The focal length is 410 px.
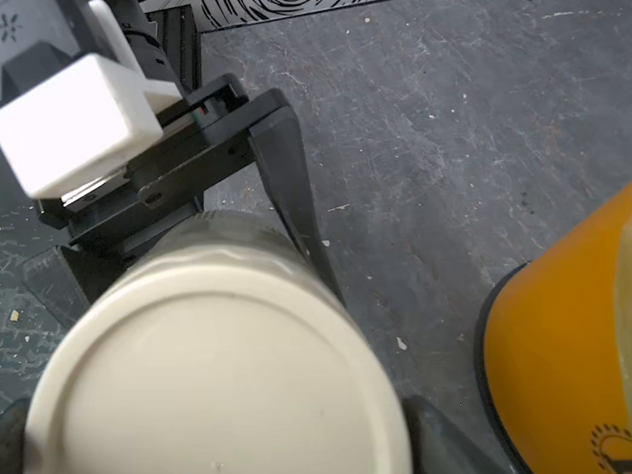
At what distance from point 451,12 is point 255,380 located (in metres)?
0.665

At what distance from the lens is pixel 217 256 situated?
80mm

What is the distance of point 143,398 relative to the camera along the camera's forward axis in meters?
0.079

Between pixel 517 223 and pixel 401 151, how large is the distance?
0.136 m

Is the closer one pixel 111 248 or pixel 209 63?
pixel 111 248

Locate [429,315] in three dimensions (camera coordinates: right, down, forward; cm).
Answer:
(10.3, 6.7, 44.1)

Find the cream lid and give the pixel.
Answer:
[218,377]

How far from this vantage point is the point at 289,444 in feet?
0.284

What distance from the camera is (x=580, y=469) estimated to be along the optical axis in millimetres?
322

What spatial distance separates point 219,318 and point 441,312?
390 millimetres

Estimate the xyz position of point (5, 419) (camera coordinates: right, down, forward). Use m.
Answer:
(-0.063, 0.035, 0.075)

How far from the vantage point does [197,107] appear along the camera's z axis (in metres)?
0.157

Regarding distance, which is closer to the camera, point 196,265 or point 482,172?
point 196,265

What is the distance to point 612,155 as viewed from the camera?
525 millimetres

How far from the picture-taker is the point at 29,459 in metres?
0.076

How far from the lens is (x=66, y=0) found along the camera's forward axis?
75mm

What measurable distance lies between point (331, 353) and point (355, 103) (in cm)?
50.2

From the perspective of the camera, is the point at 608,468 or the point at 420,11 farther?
the point at 420,11
